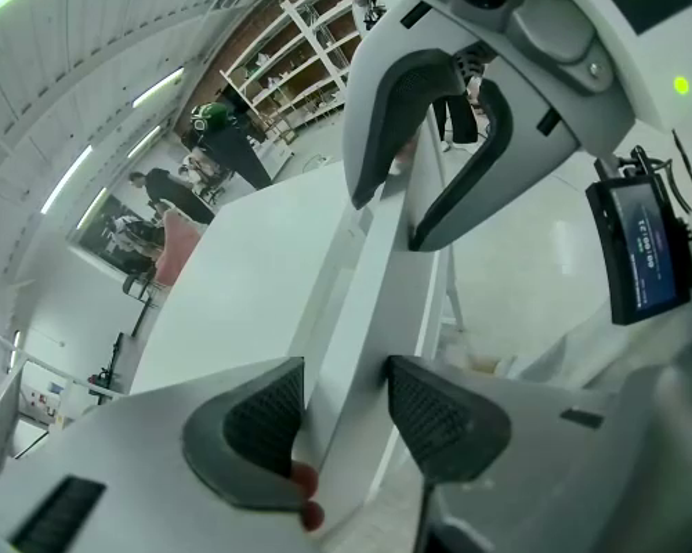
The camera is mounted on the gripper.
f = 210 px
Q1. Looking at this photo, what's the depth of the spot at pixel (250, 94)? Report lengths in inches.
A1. Approximately 122.8 inches

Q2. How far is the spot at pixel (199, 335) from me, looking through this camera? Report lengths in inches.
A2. Approximately 13.6 inches

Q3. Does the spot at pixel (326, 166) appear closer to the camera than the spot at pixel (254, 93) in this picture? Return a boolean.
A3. True

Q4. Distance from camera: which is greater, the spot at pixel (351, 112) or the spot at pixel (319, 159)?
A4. The spot at pixel (319, 159)

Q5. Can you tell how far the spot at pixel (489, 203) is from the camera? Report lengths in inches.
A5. Approximately 3.2 inches

